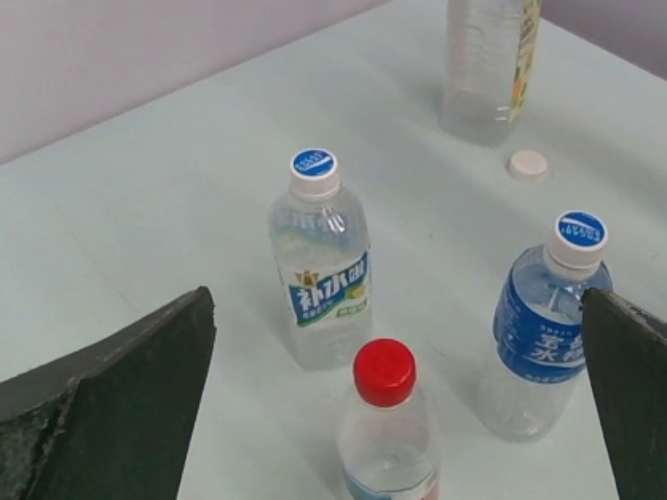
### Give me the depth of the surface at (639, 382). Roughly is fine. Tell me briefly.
Looks like 11 centimeters.

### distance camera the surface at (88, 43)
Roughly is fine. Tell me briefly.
It's roughly 69 centimeters from the lens.

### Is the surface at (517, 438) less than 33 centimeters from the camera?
No.

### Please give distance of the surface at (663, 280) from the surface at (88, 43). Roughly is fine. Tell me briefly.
About 63 centimeters apart.

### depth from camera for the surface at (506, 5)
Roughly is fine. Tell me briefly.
It's roughly 55 centimeters from the lens.

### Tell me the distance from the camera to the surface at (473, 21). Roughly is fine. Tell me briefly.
58 centimeters.

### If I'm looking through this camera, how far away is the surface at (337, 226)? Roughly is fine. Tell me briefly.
Estimated at 40 centimeters.

